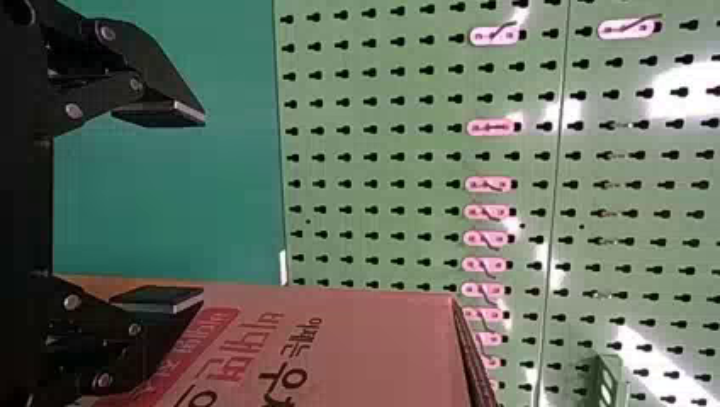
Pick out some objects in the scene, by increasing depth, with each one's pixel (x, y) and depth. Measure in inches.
- pink pegboard hook: [644, 27], 22.0 in
- pink pegboard hook: [506, 34], 23.3 in
- pink pegboard hook: [479, 128], 24.7 in
- green metal bracket: [608, 385], 24.7 in
- green metal pegboard: [634, 277], 25.1 in
- green metal pegboard: [420, 138], 25.4 in
- pink pegboard hook: [474, 183], 25.5 in
- pink pegboard hook: [474, 212], 26.0 in
- pink pegboard hook: [489, 239], 26.2 in
- pink pegboard hook: [471, 265], 26.8 in
- pink pegboard hook: [471, 289], 27.3 in
- pink pegboard hook: [478, 314], 27.5 in
- pink pegboard hook: [488, 340], 27.8 in
- pink pegboard hook: [489, 362], 28.1 in

